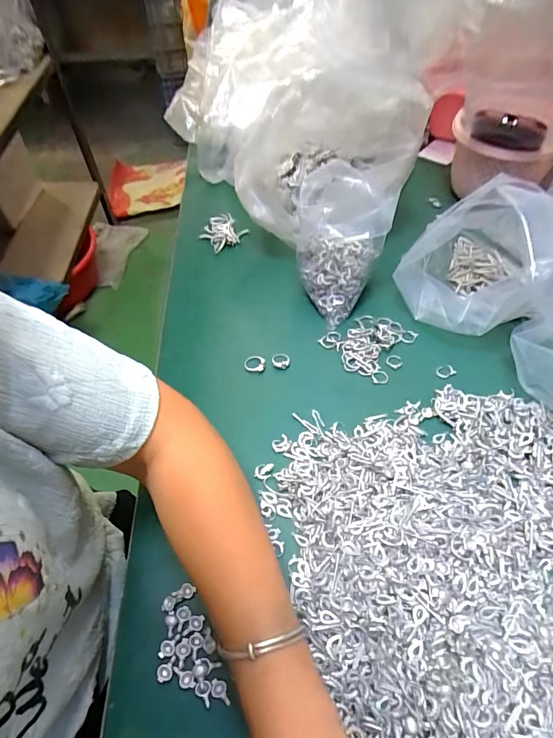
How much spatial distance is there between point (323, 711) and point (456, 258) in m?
0.523

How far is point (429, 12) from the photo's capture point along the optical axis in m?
0.631

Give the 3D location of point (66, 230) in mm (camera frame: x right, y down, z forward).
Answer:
(-786, -489, 1615)

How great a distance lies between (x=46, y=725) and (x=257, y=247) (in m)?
0.546

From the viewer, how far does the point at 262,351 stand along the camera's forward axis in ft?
1.596

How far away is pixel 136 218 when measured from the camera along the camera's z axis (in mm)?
1902

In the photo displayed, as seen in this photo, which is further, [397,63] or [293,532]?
[397,63]

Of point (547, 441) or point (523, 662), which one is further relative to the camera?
point (547, 441)

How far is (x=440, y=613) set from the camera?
27.9 centimetres

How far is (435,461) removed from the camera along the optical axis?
382mm

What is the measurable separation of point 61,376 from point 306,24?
61.1cm

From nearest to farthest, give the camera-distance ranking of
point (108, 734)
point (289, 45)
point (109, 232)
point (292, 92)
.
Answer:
point (108, 734), point (292, 92), point (289, 45), point (109, 232)

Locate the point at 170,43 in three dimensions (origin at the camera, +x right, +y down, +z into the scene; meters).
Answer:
(-0.464, -1.347, 2.038)

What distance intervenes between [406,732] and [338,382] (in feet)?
1.010

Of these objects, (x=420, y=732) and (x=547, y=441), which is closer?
(x=420, y=732)

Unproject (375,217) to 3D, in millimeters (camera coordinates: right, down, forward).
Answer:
(98, -143, 458)

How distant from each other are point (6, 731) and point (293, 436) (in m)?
0.299

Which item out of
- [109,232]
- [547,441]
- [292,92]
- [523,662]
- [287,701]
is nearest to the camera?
[287,701]

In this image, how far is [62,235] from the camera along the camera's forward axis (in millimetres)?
1621

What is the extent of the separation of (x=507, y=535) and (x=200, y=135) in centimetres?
69.9

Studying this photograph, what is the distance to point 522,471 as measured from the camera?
37.5 centimetres

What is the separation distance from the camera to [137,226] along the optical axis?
1.875 m

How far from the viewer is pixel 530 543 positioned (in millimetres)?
330
